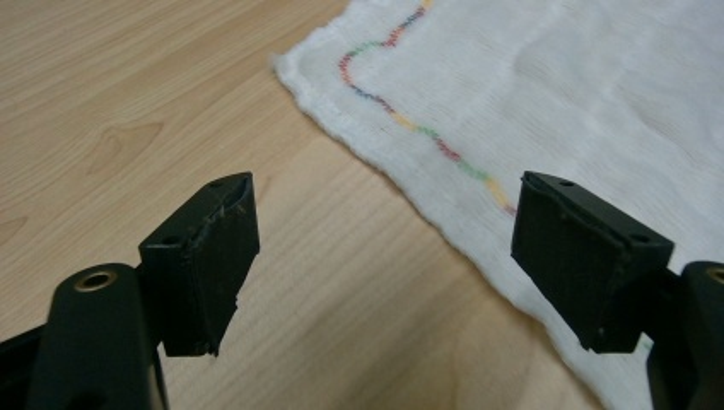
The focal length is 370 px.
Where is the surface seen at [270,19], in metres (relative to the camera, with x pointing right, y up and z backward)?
(-0.051, 0.104, -0.207)

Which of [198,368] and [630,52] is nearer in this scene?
[198,368]

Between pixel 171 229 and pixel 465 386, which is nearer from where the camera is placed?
pixel 171 229

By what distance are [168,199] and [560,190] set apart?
0.145 meters

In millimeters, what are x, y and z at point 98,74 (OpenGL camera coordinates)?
(-138, 69, -192)

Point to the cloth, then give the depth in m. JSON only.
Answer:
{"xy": [579, 94], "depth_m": 0.171}

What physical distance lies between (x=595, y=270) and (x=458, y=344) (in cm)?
6.0

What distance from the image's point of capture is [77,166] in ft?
0.540

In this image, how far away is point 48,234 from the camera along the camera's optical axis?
0.149m

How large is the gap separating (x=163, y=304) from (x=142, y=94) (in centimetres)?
15.3

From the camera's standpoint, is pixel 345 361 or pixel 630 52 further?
pixel 630 52

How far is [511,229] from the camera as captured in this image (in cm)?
14.1

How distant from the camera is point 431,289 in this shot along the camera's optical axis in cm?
13.2

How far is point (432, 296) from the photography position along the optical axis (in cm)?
13.0

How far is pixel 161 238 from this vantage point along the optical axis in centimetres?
6.9

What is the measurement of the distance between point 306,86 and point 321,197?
0.062m

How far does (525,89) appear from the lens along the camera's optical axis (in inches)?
6.86

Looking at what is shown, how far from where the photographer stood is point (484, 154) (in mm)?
158
